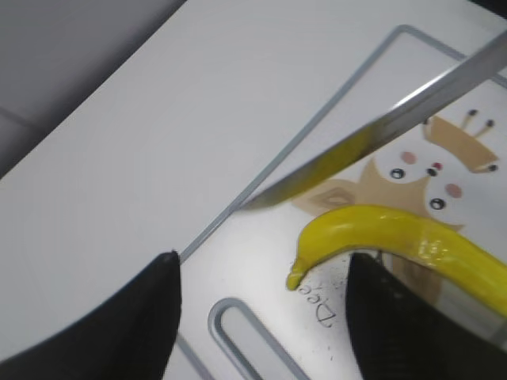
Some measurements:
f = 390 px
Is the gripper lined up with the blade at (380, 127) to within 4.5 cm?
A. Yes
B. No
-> B
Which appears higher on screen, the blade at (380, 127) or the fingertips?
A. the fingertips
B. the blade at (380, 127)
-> B
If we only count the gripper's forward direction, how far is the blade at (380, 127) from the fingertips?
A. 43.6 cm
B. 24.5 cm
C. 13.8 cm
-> B
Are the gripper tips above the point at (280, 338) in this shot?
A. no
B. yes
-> B
